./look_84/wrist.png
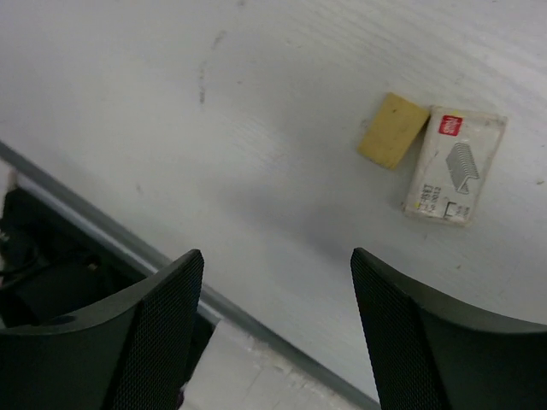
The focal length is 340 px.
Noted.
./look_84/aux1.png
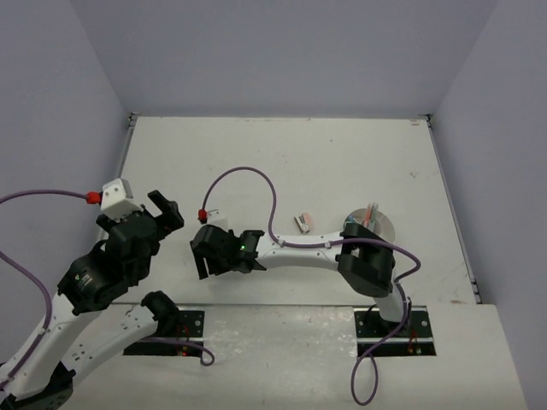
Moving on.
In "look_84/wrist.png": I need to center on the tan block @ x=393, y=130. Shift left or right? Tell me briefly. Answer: From what I can see, right.
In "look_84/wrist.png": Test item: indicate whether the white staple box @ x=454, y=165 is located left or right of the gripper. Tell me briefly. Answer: Right for the white staple box @ x=454, y=165.
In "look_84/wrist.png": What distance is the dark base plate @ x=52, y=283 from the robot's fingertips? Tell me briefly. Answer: The dark base plate @ x=52, y=283 is 6.4 in away.
